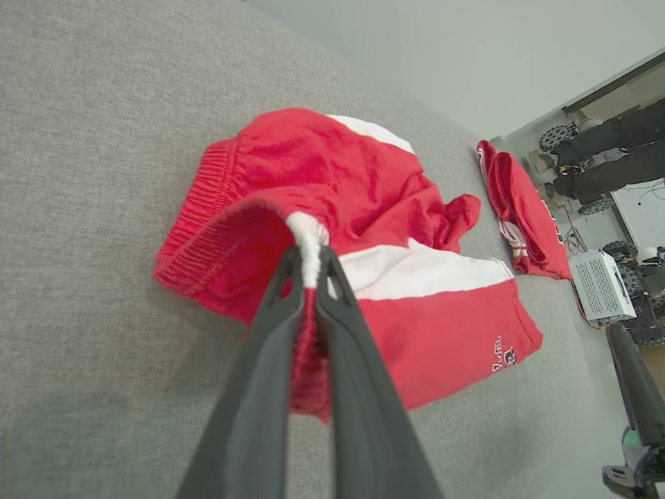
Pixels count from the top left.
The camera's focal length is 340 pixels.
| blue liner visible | no |
| closer to camera (the spot at pixel (105, 369) vs the waistband) | the spot at pixel (105, 369) |
